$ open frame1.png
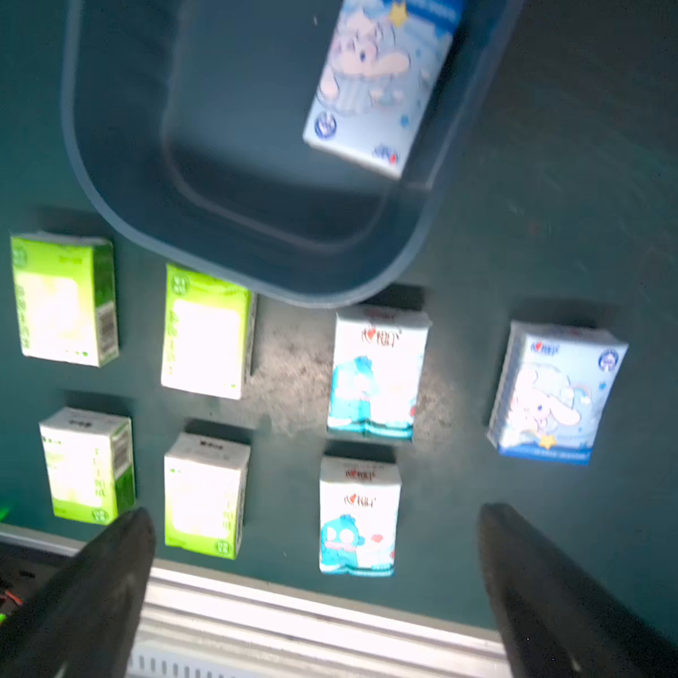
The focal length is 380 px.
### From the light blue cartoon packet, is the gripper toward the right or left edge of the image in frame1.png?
Left.

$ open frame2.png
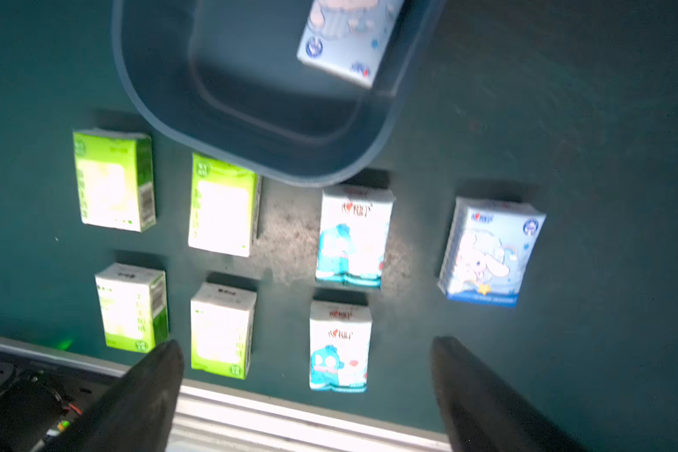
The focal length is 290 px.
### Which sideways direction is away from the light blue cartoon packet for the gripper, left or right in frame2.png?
Left.

